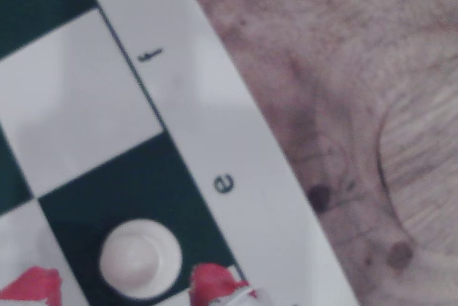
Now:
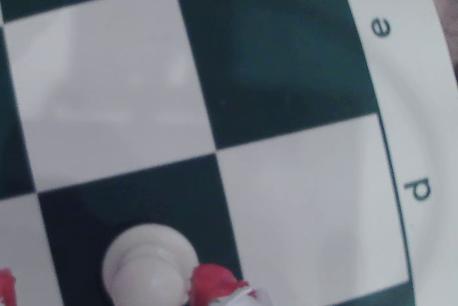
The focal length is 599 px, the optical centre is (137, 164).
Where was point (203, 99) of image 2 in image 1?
[78, 293]
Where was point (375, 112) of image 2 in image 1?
[231, 264]
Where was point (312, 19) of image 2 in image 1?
[156, 199]
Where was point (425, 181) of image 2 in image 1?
out of view
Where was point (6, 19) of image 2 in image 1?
out of view
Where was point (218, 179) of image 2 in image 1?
out of view
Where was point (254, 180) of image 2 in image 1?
out of view
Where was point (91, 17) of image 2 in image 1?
out of view
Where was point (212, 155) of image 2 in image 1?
out of view
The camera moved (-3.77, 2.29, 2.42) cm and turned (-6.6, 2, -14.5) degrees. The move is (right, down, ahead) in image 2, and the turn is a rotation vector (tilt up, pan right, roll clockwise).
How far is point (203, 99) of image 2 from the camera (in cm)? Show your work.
Same point in image 1: (78, 293)
Lens distortion: small
With the camera's turn undone = (78, 293) rotated by (6.6, -2, 14.5) degrees = (37, 202)
Parallax in x = 37 - 203 = -166 px
Pixels from centre = 37 - 137 = -100 px
Depth = (focal length · move right - pixels from centre · move ahead) / parallax = (599 · (-3.77) - (-100) · 2.42) / (-166) = (-2258.23 - (-242)) / (-166) = -2016.23 / (-166) = 12.1 cm
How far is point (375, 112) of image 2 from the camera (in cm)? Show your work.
Same point in image 1: (231, 264)
Lens distortion: too large to triangulate
Estimated depth ≈ 11.7 cm
